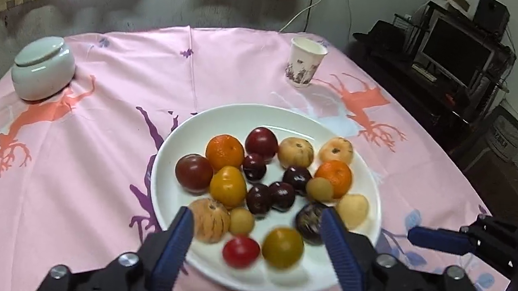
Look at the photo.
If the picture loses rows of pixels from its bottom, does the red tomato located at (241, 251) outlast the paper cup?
No.
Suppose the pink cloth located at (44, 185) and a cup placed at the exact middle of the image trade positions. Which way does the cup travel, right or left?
Left.
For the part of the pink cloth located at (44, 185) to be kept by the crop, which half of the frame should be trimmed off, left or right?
Right.
